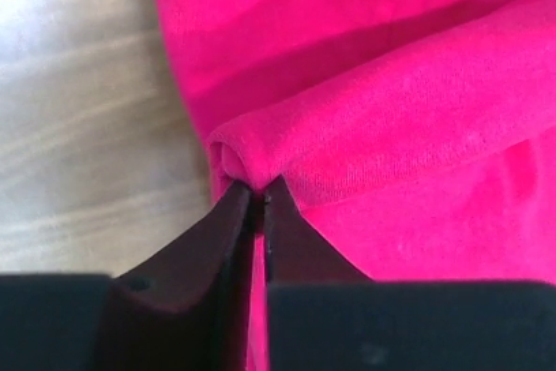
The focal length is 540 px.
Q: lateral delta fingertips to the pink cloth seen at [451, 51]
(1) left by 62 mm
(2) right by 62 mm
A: (2)
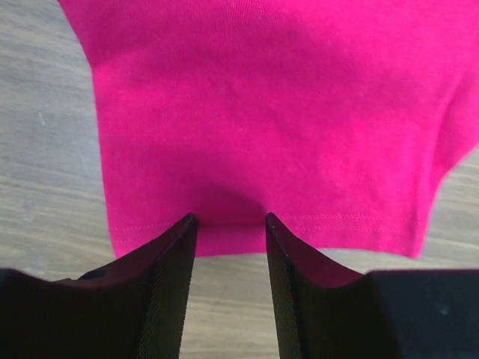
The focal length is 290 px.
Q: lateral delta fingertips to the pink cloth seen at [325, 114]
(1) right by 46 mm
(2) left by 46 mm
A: (1)
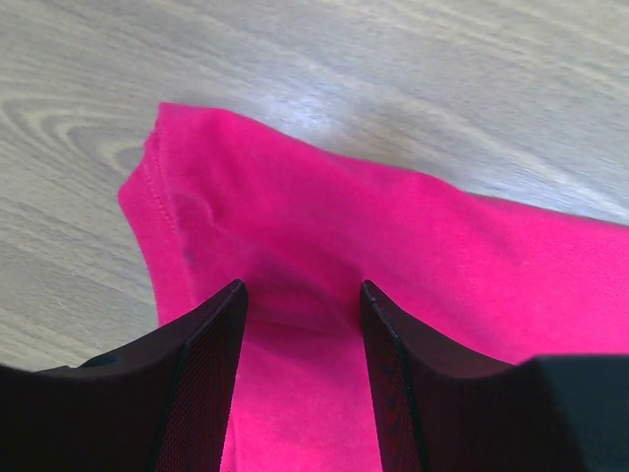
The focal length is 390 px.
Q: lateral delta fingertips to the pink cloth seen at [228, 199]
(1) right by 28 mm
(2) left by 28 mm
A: (2)
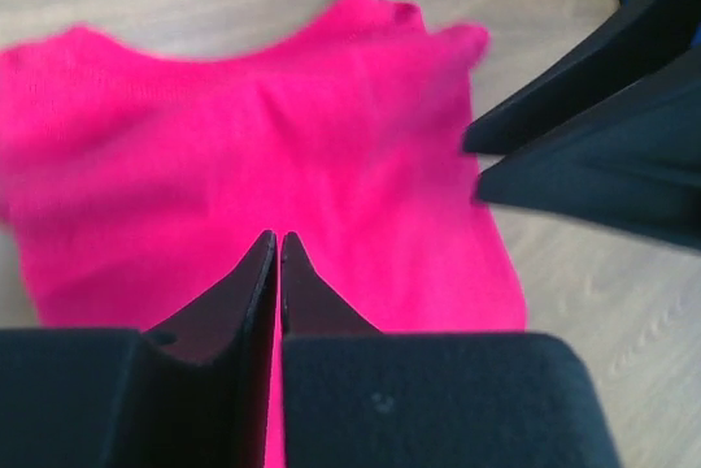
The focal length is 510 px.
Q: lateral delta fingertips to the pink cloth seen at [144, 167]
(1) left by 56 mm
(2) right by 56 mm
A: (1)
